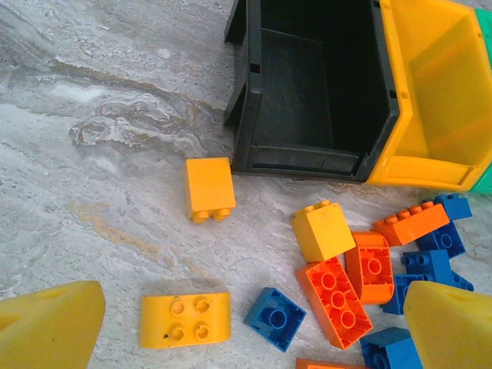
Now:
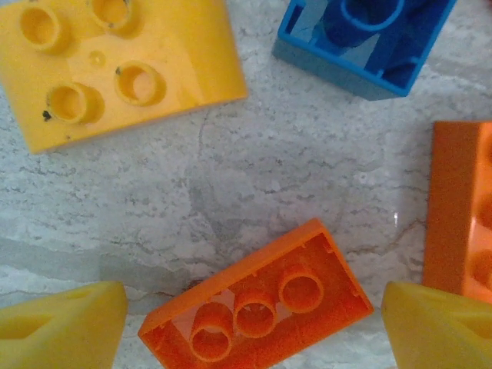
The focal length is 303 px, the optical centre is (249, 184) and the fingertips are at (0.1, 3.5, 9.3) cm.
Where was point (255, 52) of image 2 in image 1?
[236, 318]
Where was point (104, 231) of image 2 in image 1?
out of view
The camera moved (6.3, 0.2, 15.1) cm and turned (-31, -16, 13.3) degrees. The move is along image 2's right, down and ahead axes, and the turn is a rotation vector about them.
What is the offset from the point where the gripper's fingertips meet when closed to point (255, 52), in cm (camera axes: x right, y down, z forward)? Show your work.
In image 1: (236, 318)
Lens distortion: small
Corrected for the turn = (236, 318) rotated by (31, 16, -13.3) degrees = (332, 137)
Shift in y = 137 - 52 = 85 px
Pixels from centre = 137 - 184 = -47 px
Depth = (focal length × move down - pixels from centre × move ahead) / shift = (303 × 0.2 - (-47) × 15.1) / 85 = (60.6 - (-709.7)) / 85 = 770.3 / 85 = 9.1 cm
Right of the camera = (x - centre x) × depth / focal length = (255 - 249) × 9.1 / 303 = 0.2 cm
Down from the camera = (y - centre y) × depth / focal length = (52 - 184) × 9.1 / 303 = -4.0 cm
Offset = (right, down, depth) - fingertips = (0.2, -4.0, 9.1) - (0.1, 3.5, 9.3) = (0.1, -7.5, -0.2) cm
Between the fingers? no
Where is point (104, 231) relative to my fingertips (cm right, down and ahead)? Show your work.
In image 1: out of view, so can't triangulate
Estimated depth ≈ 9.6 cm
Right of the camera = (x - centre x) × depth / focal length = (104 - 249) × 9.6 / 303 = -4.6 cm
Down from the camera = (y - centre y) × depth / focal length = (231 - 184) × 9.6 / 303 = 1.5 cm
Offset = (right, down, depth) - fingertips = (-4.6, 1.5, 9.6) - (0.1, 3.5, 9.3) = (-4.7, -2.0, 0.3) cm
Between the fingers? maybe
